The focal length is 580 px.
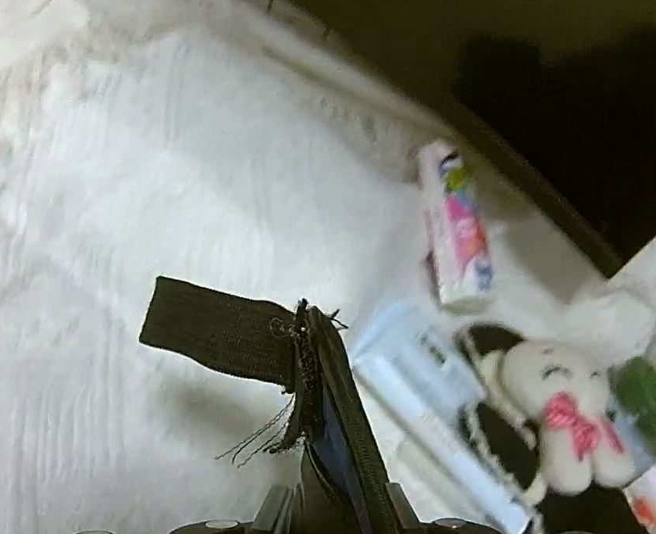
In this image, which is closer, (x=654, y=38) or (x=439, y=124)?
(x=654, y=38)

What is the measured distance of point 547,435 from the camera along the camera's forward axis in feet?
0.976

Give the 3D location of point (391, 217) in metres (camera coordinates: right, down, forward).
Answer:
(0.037, -0.029, 0.337)

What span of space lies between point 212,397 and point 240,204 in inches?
3.77

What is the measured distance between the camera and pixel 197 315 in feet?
0.491

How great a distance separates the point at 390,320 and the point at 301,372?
205 mm

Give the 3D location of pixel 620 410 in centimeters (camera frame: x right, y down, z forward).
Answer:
(18.8, 8.7, 33.1)

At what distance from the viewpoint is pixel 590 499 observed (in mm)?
290

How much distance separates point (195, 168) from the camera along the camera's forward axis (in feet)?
0.908

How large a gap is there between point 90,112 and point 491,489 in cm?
28.0

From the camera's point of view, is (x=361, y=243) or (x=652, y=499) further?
(x=652, y=499)

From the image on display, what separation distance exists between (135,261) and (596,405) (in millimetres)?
253

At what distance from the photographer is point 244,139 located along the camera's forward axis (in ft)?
0.998

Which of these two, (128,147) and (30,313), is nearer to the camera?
(30,313)

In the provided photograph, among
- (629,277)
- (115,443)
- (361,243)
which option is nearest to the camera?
(115,443)

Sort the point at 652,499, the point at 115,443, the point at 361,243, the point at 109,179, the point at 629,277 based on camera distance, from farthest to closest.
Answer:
the point at 629,277
the point at 652,499
the point at 361,243
the point at 109,179
the point at 115,443

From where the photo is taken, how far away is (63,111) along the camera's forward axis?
26.0 centimetres

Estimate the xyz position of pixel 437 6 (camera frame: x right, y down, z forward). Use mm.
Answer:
(73, -179, 364)

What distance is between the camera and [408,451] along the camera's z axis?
0.282m

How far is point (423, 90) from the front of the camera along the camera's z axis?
1.294 ft

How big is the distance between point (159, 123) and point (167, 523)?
0.628ft

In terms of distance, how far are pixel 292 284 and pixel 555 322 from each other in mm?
288

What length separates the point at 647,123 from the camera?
348 mm
